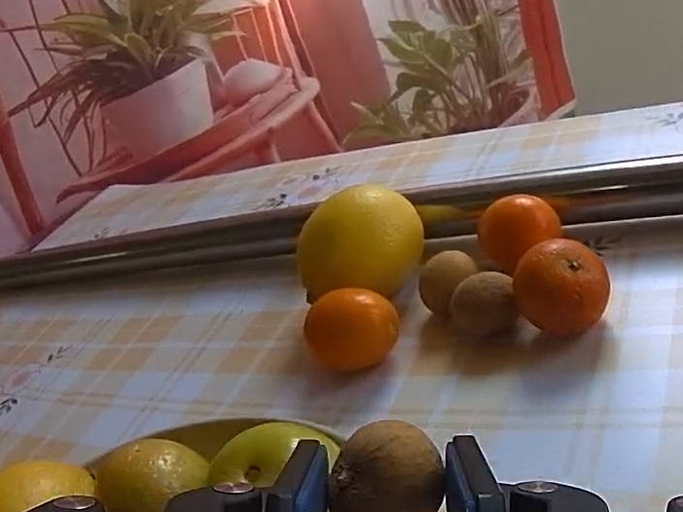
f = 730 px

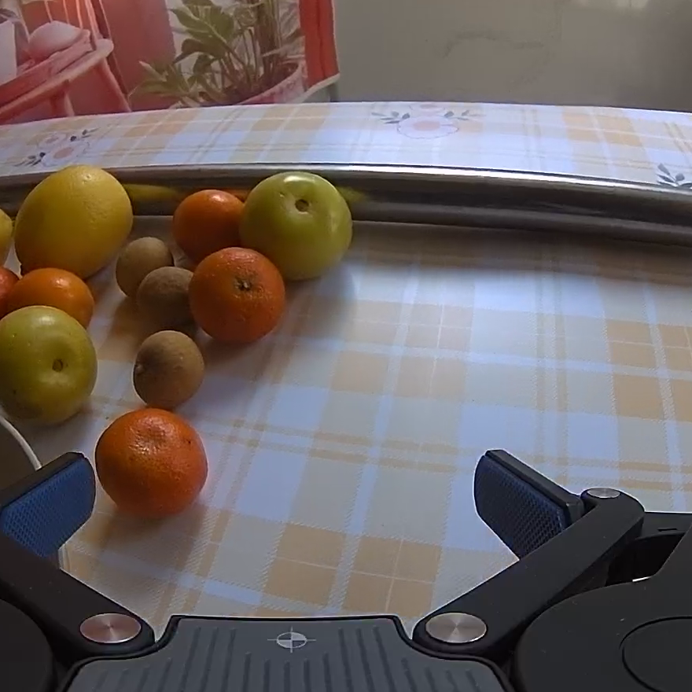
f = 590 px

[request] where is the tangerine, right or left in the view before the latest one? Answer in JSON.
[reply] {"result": "right"}
